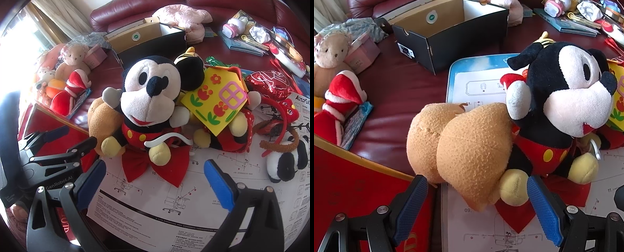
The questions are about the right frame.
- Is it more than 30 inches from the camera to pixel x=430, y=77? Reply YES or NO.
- NO
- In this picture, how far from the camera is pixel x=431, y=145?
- 7.8 inches
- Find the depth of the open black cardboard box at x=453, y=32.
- 14.0 inches
